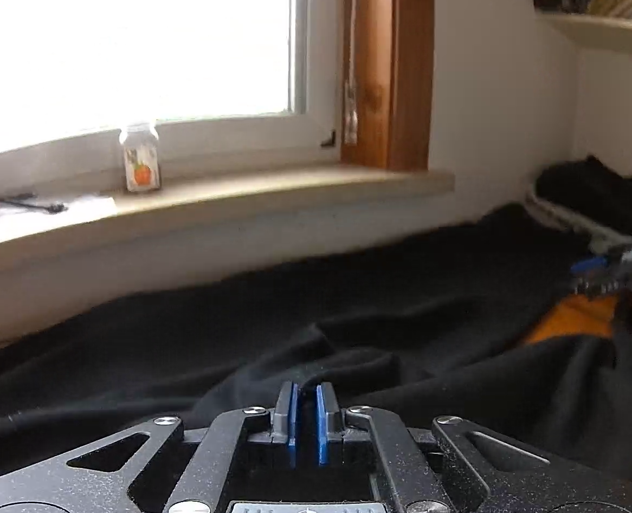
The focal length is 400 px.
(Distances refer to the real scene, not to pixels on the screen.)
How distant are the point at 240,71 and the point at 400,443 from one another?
0.55 metres

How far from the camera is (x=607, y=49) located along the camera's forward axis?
704mm

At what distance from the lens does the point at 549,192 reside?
737 mm

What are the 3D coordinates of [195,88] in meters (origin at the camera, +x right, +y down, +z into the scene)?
(-0.159, -0.228, 0.499)

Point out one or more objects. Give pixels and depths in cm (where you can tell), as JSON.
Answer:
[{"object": "large black garment", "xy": [354, 292], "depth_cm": 42.7}, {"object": "small jar", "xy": [141, 158], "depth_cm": 40.7}, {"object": "window sill", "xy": [191, 206]}]

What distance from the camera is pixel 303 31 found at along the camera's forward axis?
1.749ft

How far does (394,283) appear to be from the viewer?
463mm

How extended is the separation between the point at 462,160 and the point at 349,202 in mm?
270

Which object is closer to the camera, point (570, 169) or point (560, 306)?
point (560, 306)

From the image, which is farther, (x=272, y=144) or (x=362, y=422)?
(x=272, y=144)

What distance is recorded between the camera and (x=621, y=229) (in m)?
0.61

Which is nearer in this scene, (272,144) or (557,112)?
(272,144)

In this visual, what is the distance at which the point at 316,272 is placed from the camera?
46.1 centimetres

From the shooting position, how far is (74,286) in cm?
35.9

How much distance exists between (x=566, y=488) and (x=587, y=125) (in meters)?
1.07

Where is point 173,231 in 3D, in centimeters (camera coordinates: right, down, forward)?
(-15.2, -2.8, 42.0)

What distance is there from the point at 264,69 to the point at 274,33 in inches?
2.35

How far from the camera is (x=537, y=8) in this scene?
638 millimetres
